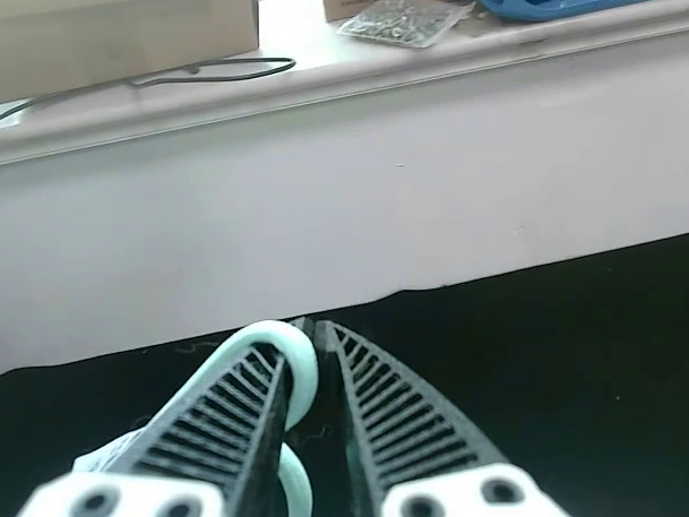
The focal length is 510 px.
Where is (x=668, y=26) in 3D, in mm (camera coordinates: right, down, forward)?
(253, -182, 400)

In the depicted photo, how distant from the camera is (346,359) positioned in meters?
0.117

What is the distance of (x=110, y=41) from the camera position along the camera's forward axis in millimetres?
325

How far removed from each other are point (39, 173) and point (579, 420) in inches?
17.86

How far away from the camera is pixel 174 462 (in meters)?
0.087

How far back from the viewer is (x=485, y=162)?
0.458 meters

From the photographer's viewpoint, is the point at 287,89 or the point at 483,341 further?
the point at 483,341

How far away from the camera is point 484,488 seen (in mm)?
79

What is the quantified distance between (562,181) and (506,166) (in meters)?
0.073

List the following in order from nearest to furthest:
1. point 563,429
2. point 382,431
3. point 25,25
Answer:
point 382,431
point 25,25
point 563,429

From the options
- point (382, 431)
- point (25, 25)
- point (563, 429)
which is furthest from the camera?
point (563, 429)

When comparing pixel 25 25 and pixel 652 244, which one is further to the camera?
pixel 652 244

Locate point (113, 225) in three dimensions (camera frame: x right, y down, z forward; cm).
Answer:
(-18.4, -2.6, 40.6)

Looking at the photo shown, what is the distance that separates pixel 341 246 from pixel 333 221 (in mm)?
32

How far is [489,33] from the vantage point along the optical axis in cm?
36.9

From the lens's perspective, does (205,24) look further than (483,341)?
No

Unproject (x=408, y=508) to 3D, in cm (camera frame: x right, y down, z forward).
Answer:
(0.9, 3.7, 7.6)

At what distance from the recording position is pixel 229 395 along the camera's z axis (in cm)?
10.4

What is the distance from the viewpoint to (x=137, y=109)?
33.4 cm

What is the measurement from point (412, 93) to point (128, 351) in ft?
1.255

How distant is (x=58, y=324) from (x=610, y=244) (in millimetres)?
564

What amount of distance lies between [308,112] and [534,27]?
175 millimetres

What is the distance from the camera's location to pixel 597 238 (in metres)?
0.557
